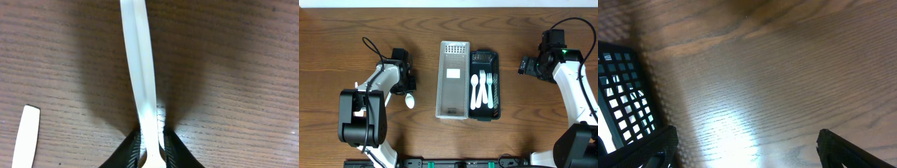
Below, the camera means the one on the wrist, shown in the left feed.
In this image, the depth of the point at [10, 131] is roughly 9.3 centimetres.
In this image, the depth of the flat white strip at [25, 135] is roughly 9.4 centimetres.
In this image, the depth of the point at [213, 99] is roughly 8.5 centimetres.
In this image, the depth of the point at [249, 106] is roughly 8.7 centimetres.
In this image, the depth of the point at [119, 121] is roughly 9.0 centimetres.
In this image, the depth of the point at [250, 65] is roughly 7.6 centimetres.
